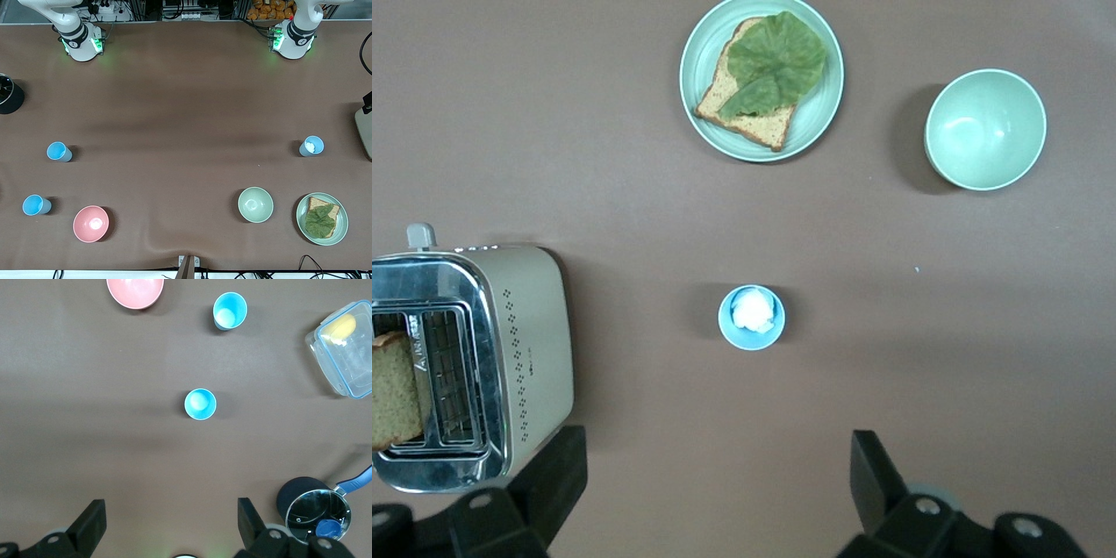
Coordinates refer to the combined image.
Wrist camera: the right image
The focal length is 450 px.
Input: Would the duller grey-blue cup at (751,319) remain out ahead of the end effector after it moves 93 cm forward?
a. Yes b. No
Output: b
Input: Identify whether the duller grey-blue cup at (751,319) is left or right of the gripper in the image.
a. left b. right
Output: b
